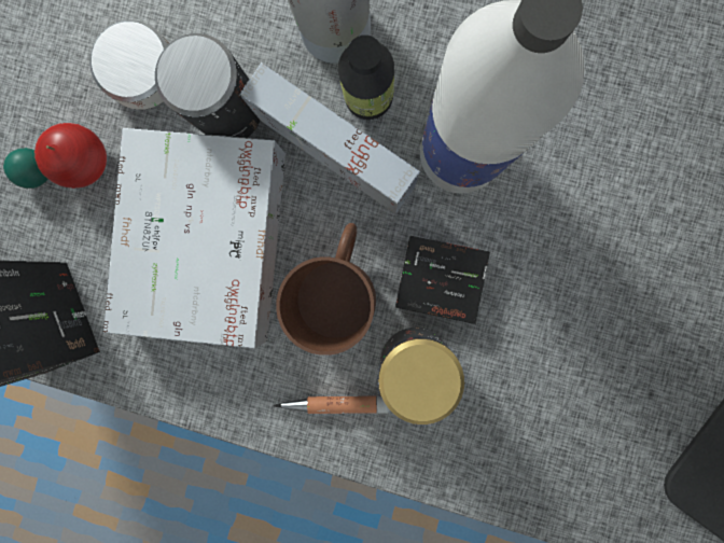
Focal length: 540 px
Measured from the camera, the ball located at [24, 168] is 21.8 in away.
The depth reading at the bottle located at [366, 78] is 19.0 in.
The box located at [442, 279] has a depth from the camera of 21.6 in.
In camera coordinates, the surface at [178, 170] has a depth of 20.8 in.
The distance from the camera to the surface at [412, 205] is 22.7 in.
